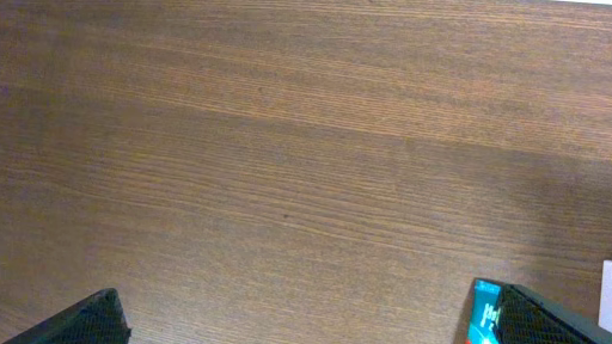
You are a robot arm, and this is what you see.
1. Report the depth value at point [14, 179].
~42.2 cm
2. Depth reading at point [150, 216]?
~39.4 cm
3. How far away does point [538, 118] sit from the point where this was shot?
~35.0 cm
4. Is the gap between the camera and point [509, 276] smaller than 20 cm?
No
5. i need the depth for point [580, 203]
~33.5 cm
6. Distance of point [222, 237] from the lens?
~38.0 cm
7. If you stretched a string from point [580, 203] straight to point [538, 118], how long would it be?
~8.4 cm
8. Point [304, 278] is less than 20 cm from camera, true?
No
